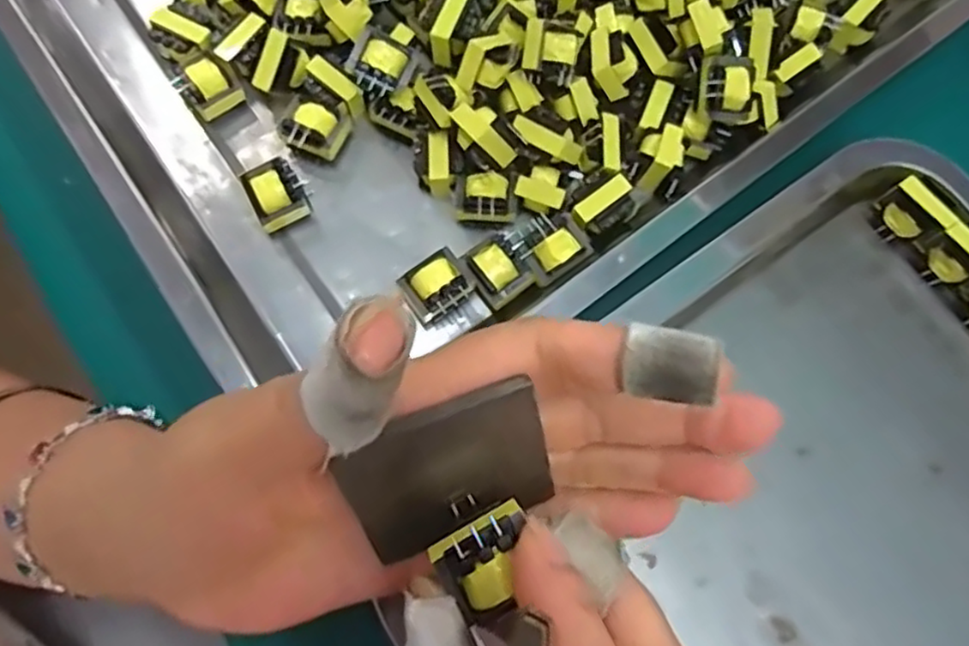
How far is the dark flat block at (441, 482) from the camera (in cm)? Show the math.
Edges: (350, 508), (543, 427)
True span ≈ 5.1 cm
Apparent span = sqrt((543 - 350)^2 + (508 - 427)^2) = 209 px
Focal length ≈ 670 px
Distance = focal length * true span / apparent span = 670 * 5.1 / 209 = 16.3 cm
